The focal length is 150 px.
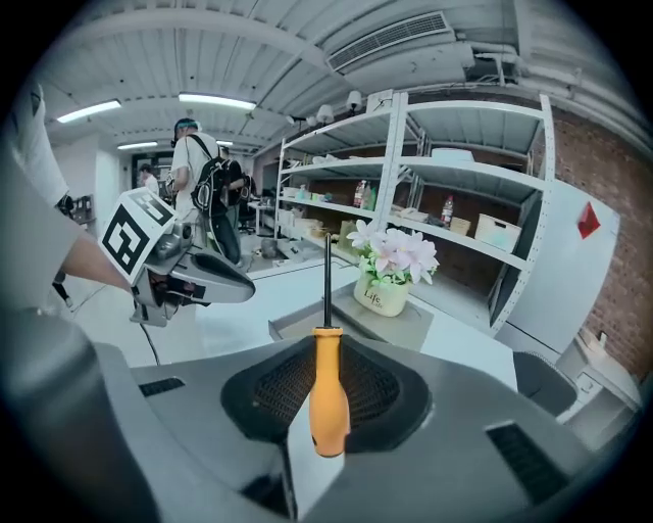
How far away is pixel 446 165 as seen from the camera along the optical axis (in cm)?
68.7

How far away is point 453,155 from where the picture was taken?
64.4cm

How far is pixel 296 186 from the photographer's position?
102.09 inches

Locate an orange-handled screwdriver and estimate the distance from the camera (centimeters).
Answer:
(329, 398), 9.7 centimeters

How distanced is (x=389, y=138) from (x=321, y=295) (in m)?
1.181

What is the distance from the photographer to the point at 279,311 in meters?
0.364

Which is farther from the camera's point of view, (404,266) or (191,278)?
(404,266)

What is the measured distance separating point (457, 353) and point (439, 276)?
1209 millimetres

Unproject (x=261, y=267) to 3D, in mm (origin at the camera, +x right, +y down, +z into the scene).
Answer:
(-997, 97, 2224)

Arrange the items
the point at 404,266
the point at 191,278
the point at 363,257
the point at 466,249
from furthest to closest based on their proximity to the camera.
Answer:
the point at 466,249, the point at 363,257, the point at 404,266, the point at 191,278

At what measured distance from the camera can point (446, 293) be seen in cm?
95.6

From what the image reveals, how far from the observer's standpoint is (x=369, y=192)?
1.415 m

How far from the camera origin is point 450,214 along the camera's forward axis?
0.836m

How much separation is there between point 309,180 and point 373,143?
4.588 feet

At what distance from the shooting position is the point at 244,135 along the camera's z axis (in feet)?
11.826

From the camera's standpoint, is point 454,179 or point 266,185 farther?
point 266,185

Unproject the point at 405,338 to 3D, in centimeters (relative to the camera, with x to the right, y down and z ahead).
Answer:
(15.2, 15.2, 26.4)

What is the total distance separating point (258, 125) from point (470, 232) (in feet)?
15.888
